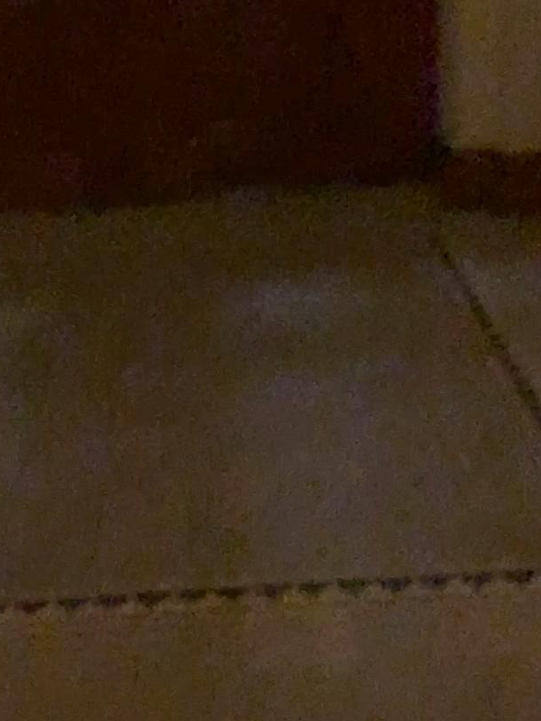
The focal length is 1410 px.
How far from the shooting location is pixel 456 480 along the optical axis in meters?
3.15

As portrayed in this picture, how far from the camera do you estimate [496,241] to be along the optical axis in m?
4.75

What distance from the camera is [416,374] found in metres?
3.73

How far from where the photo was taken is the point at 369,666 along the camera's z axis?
2508 millimetres

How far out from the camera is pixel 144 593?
2.77 m

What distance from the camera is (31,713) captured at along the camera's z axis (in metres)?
2.42

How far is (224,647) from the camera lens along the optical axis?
102 inches

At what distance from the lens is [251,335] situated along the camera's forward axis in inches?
161

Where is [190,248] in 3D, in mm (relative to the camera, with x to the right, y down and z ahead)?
(-280, -393, 4917)

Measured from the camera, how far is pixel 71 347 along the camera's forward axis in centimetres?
407

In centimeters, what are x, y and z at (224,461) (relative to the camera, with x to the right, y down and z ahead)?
(-11, 24, 331)
